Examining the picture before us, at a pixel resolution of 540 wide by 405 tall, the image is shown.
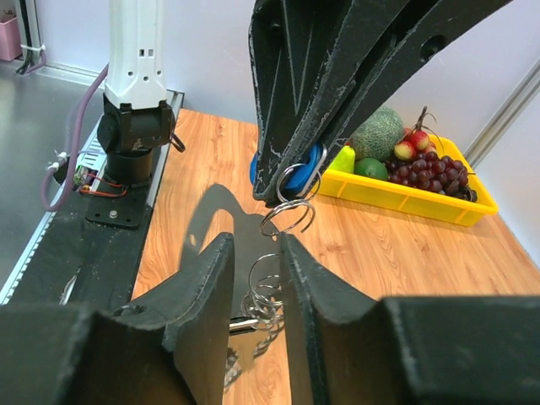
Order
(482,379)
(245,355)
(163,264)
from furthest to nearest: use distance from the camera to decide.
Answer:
(163,264)
(245,355)
(482,379)

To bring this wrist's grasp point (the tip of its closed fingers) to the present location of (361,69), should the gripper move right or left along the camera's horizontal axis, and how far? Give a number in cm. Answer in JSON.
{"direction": "right", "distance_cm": 4.1}

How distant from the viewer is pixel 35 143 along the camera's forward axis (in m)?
0.546

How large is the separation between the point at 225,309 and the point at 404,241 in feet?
1.899

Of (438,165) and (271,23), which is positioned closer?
(271,23)

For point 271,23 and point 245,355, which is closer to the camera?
point 271,23

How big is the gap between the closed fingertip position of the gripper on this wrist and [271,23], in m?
0.094

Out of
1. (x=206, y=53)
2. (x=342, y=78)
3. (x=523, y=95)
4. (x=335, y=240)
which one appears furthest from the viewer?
(x=523, y=95)

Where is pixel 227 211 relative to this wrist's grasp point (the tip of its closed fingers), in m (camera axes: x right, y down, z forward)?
(-0.057, -0.003, 0.418)

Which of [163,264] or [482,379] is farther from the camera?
[163,264]

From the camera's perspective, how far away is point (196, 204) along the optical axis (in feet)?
1.831

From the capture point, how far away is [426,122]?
867 mm

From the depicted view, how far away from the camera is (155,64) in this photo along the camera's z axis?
41.5 centimetres

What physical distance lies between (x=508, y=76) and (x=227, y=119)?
620mm

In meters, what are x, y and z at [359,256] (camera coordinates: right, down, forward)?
(0.143, 0.085, 0.581)

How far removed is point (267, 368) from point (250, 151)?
41.5 centimetres

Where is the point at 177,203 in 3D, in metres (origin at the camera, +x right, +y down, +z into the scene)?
(-0.141, 0.002, 0.549)

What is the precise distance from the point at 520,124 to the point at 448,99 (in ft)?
0.549

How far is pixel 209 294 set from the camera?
0.289 feet

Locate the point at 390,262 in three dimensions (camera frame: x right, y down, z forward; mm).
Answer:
(193, 97, 588)

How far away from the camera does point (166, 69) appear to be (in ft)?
2.476

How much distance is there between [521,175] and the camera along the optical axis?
0.796m

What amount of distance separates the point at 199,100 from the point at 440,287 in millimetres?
604

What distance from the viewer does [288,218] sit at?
0.597 meters

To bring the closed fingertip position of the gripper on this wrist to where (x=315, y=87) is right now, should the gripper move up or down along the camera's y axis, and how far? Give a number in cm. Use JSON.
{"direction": "up", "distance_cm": 5.6}

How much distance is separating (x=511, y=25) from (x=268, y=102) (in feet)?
2.655

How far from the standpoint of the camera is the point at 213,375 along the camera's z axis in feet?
0.307
